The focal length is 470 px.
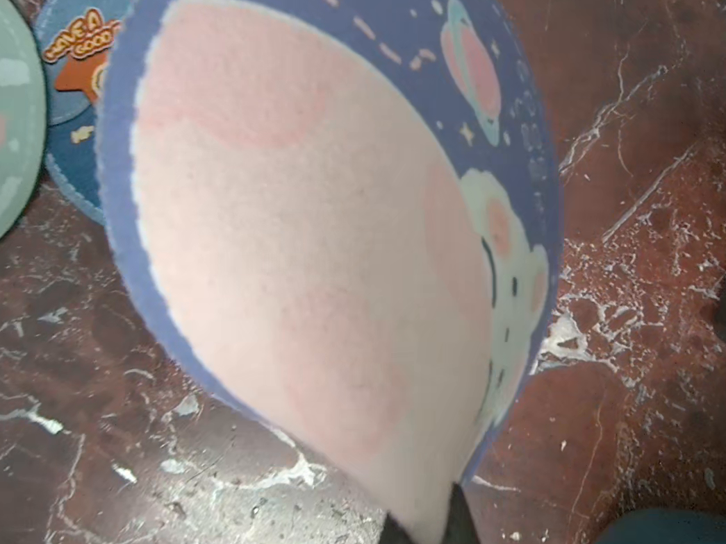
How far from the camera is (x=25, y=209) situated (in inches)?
11.82

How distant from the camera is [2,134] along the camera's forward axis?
0.982 ft

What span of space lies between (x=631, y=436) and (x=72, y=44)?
0.38 meters

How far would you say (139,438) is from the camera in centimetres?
28.7

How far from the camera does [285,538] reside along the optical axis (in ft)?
0.89

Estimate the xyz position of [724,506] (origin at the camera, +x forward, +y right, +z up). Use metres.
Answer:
(0.225, 0.187, -0.113)

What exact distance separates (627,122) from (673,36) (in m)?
0.05

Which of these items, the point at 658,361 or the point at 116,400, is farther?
the point at 116,400

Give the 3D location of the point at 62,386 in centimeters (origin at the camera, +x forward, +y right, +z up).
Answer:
(29.5, -16.7, -5.9)

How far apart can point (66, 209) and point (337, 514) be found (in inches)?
8.83

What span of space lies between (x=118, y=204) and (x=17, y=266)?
0.910 feet

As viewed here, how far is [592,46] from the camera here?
0.24 meters

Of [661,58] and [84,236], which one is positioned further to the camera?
[84,236]

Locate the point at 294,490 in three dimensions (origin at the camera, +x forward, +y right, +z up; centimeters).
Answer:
(26.9, -3.5, -10.9)

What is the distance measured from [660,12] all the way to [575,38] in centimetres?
4.8

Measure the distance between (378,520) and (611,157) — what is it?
0.726ft

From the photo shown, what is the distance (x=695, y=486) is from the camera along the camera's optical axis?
228 mm

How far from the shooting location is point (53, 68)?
29.5 centimetres

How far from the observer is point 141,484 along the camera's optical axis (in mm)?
286

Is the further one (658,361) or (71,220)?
(71,220)

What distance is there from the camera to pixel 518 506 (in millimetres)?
244
